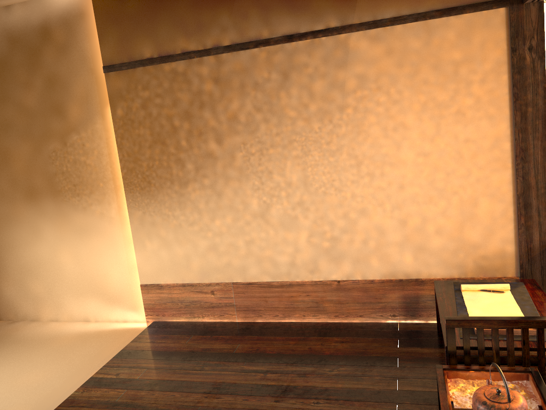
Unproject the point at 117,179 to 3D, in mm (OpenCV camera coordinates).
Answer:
(-1250, -94, 3803)

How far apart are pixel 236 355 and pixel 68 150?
2.14 m

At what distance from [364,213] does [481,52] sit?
1253mm

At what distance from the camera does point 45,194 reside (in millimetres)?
3994

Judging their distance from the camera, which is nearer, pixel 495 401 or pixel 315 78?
pixel 495 401

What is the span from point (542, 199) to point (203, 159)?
7.50 feet

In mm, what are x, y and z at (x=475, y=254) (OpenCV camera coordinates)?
(1339, 420, 3128)

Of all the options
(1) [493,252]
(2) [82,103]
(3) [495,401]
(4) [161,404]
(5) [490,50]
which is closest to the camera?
(3) [495,401]

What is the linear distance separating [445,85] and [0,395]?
3489 mm

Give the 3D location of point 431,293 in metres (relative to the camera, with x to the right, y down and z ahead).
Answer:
(1.09, 0.70, 3.24)

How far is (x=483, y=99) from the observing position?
9.66 ft

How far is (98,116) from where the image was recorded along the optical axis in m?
3.74

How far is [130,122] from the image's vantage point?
11.9 feet

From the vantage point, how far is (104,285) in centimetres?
402

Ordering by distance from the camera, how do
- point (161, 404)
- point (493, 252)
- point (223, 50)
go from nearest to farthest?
point (161, 404)
point (493, 252)
point (223, 50)

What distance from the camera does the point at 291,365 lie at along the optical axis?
2928 mm

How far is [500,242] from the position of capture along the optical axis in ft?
10.1

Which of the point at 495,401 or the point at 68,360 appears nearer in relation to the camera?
the point at 495,401

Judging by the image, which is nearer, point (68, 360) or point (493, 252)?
point (493, 252)

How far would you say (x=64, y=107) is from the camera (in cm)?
380

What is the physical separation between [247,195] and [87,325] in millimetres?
1881

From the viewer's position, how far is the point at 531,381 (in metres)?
2.02

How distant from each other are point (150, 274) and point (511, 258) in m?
2.66
